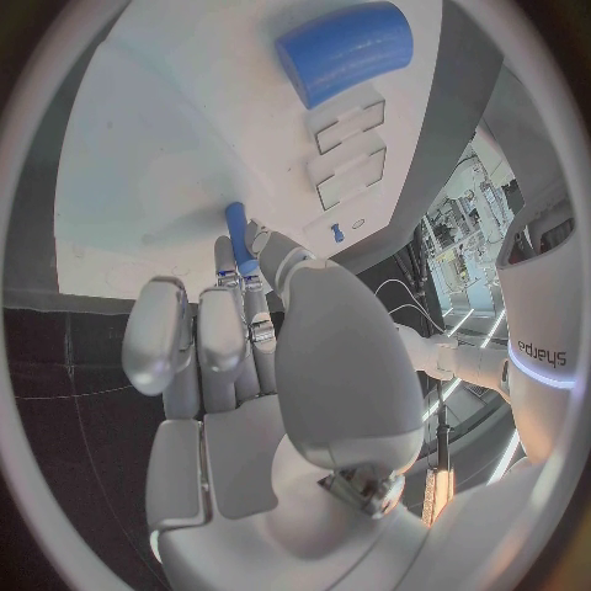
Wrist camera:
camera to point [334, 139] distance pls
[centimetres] About 9.6 cm.
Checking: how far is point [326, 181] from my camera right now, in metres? I'd estimate 0.121 m.
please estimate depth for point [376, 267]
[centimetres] 69.9 cm.
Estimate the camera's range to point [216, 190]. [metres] Depth: 0.111 m.
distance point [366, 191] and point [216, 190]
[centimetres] Approximately 17.1 cm.
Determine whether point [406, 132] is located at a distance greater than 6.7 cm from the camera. yep
